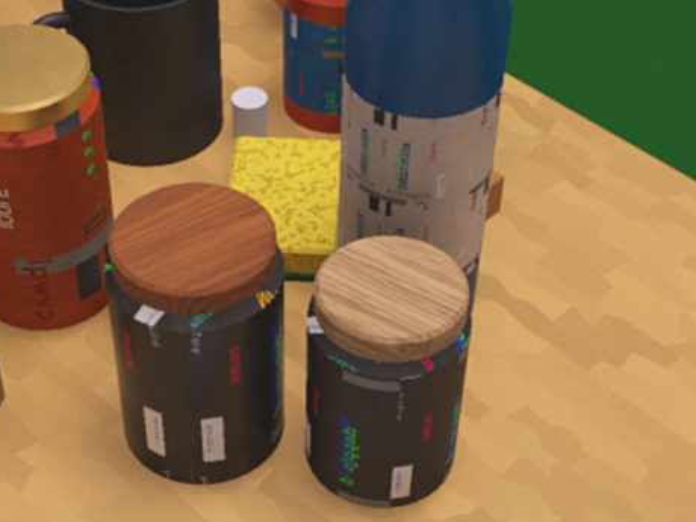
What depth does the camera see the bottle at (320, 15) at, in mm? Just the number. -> 823
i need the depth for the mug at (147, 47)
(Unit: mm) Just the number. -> 794
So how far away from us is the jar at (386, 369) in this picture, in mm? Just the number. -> 602
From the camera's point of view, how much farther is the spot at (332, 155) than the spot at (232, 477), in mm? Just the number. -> 154
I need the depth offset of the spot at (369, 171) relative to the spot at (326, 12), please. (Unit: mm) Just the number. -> -141
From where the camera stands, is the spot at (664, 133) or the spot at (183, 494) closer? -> spot at (183, 494)
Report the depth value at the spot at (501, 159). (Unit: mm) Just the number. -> 866
